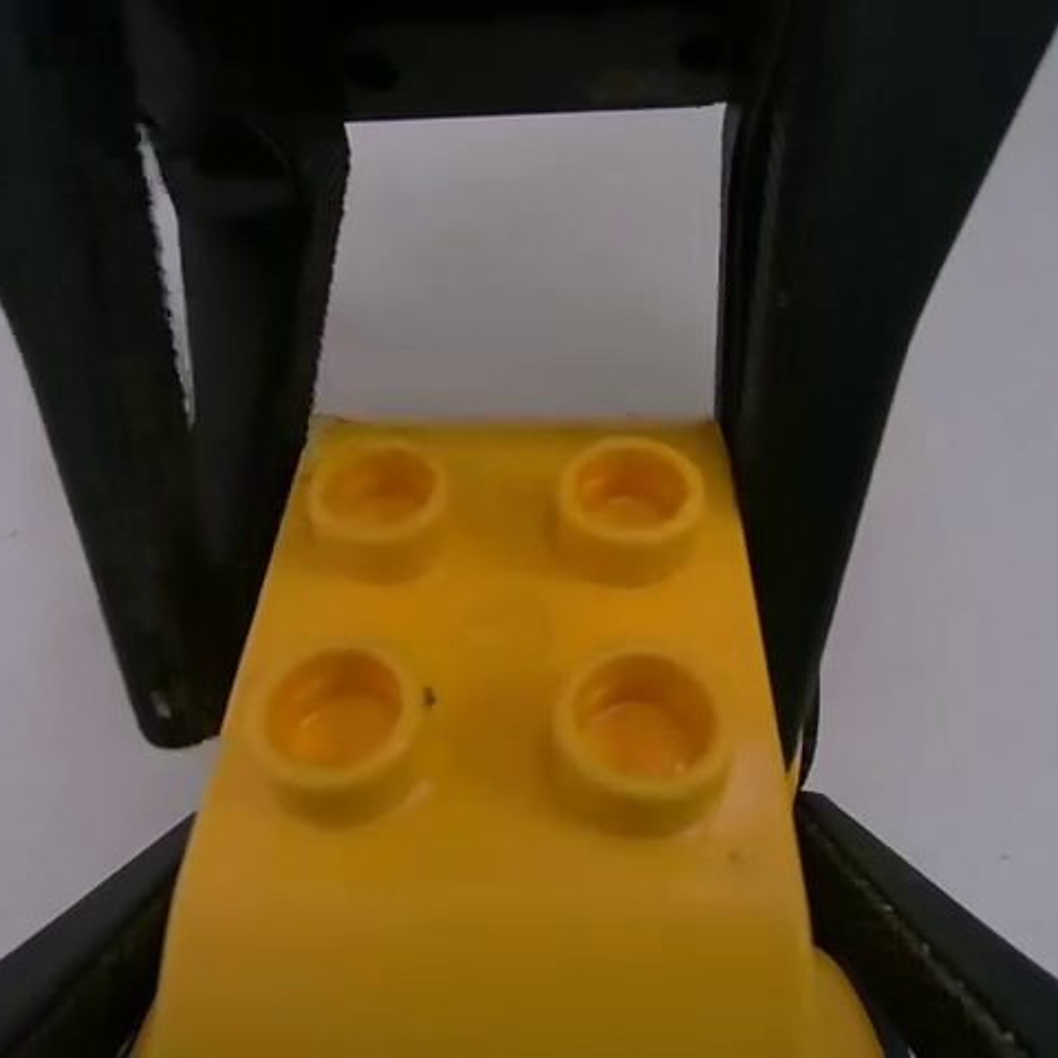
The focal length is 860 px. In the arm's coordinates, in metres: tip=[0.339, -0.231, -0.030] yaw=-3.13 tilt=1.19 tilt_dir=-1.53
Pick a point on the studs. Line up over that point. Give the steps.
Studs: at (642, 728)
Going straight down, the gripper lands at: (508, 849)
Gap right in the picture ≈ 0.013 m
Gap up in the picture ≈ -0.006 m, ignoring height (the point only appears above the landing spot because of the viewpoint)
Picture right, in the arm's axes = (cos(yaw), sin(yaw)) = (cos(-3.13), sin(-3.13)) = (-1.000, -0.012)
Picture up, in the arm's axes = (-sin(yaw), cos(yaw)) = (0.012, -1.000)
Move = gap right * picture right + gap up * picture up = 0.013 * (-1.000, -0.012) + (-0.006) * (0.012, -1.000) = (-0.013, 0.006) m
Target = tip + move = (0.339, -0.231) + (-0.013, 0.006) = (0.326, -0.225) m
Length of the move = sqrt((-0.013)^2 + 0.006^2) = 0.014 m
Lined up before the move (within 0.02 m)? 0.014 < 0.02, so yes
